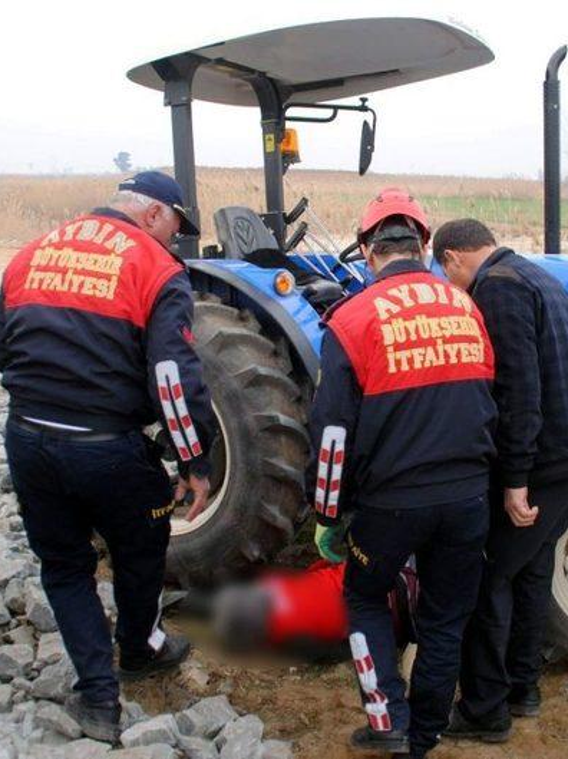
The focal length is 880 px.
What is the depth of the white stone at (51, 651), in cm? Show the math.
Endpoints: (50, 632), (50, 664)
Actual size ≈ 11.3 cm
Size in the image = 664 - 632 = 32 px
Distance from the camera = focal length * actual size / size in the image = 880 * 11.3 / 32 = 310.8 cm
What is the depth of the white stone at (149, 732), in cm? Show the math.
Endpoints: (121, 734), (178, 732)
Actual size ≈ 17.4 cm
Size in the image = sqrt((178 - 121)^2 + (734 - 732)^2) = 57 px
Distance from the camera = focal length * actual size / size in the image = 880 * 17.4 / 57 = 268.6 cm
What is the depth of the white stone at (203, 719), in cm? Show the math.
Endpoints: (180, 733), (230, 704)
Actual size ≈ 18.8 cm
Size in the image = sqrt((230 - 180)^2 + (733 - 704)^2) = 58 px
Distance from the camera = focal length * actual size / size in the image = 880 * 18.8 / 58 = 285.2 cm
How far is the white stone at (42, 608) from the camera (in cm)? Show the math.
Endpoints: (30, 584), (46, 633)
Actual size ≈ 19.2 cm
Size in the image = sqrt((46 - 30)^2 + (633 - 584)^2) = 52 px
Distance from the camera = focal length * actual size / size in the image = 880 * 19.2 / 52 = 324.9 cm
